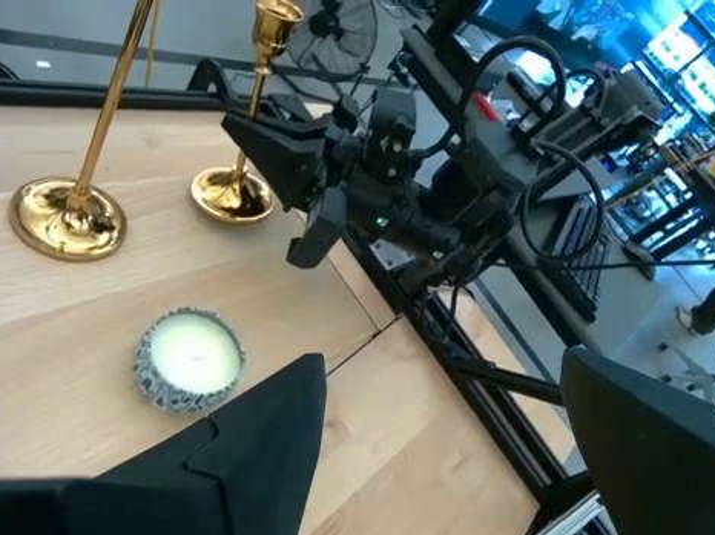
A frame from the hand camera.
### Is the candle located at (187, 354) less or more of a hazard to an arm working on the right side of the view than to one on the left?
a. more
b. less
b. less

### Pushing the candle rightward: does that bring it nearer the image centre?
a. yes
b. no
a. yes

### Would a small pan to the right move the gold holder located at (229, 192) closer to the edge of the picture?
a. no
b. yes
b. yes

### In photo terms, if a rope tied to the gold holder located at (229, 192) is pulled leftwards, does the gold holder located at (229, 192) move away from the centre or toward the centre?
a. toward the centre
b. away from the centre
b. away from the centre

